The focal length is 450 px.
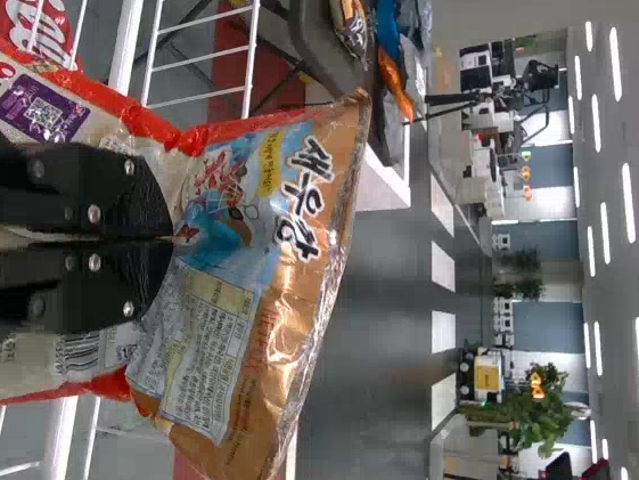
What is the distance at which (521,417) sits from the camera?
21.080 ft

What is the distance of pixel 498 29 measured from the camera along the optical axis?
6.548 feet

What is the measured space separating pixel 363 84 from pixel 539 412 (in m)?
6.666

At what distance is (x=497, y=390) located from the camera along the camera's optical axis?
21.124 ft

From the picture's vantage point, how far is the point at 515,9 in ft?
6.151

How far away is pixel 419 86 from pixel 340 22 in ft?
1.782

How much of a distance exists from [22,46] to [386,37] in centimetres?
129.5

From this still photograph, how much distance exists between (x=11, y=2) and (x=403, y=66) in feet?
4.210

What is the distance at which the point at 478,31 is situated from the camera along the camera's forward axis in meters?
2.029

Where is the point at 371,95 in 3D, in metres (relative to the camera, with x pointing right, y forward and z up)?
(0.153, 1.305, 0.424)

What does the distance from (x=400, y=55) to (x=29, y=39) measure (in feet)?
4.213

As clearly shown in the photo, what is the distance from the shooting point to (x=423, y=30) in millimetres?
1490

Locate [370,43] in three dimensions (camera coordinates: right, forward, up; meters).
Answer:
(0.150, 1.304, 0.576)

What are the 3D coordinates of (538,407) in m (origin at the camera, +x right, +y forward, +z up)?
(3.164, 6.450, -2.432)

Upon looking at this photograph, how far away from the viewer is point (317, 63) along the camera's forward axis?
1.029 metres

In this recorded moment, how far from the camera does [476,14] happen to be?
1.928m

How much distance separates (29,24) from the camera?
0.811 feet
